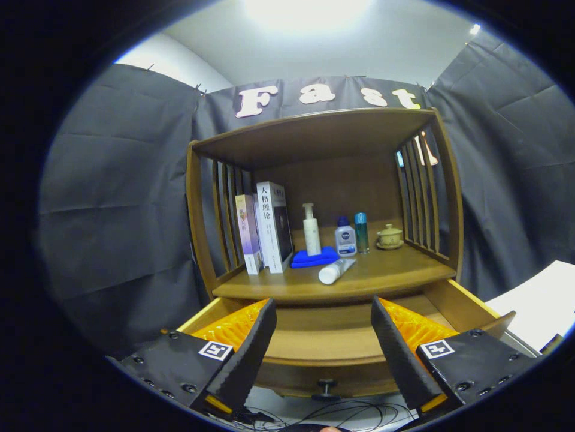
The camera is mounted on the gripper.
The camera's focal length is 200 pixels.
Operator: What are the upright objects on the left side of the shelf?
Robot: Books
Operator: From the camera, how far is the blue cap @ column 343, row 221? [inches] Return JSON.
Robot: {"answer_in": 22.3}
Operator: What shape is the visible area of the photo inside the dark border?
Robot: It is a wide, rounded oval.
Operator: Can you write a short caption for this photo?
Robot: A gripper's two jaws face a wooden cabinet holding books, bottles and a small lidded pot.
